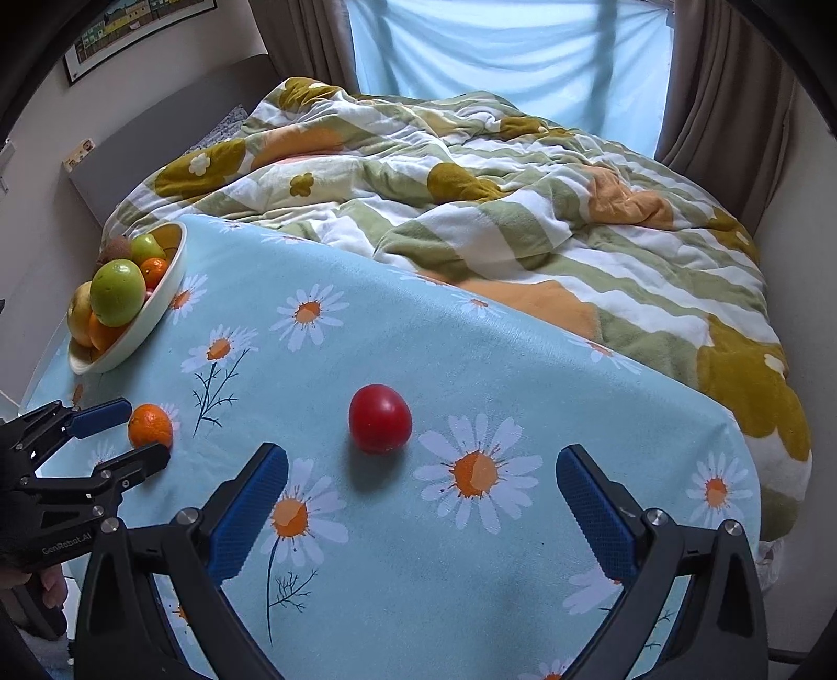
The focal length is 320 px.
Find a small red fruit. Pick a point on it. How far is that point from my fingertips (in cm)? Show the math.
Where the fingertips would meet: at (421, 446), depth ≈ 12.9 cm
Small red fruit: at (380, 425), depth ≈ 14.0 cm
Forward = object depth - fingertip depth = 14.0 - 12.9 = 1.1 cm
Right of the fingertips ≈ -1.8 cm
Down from the fingertips ≈ -0.6 cm
Total distance = √(forward² + right² + down²) = √(1.1² + (-1.8)² + (-0.6)²) = 2.2 cm
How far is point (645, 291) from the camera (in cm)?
40.2
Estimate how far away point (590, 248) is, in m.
0.489
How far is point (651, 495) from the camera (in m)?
0.125
